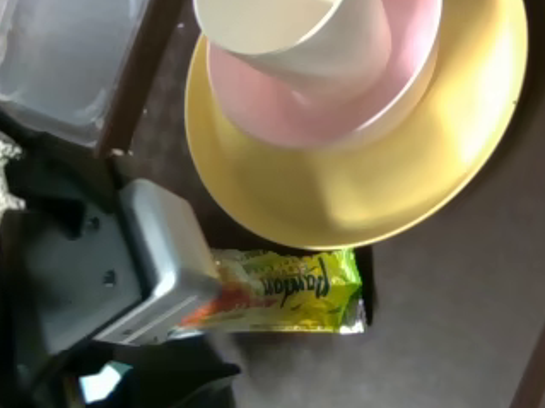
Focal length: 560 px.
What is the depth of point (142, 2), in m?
0.377
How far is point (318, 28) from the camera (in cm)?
20.3
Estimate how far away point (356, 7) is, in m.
0.210
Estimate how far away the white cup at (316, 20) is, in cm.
23.8
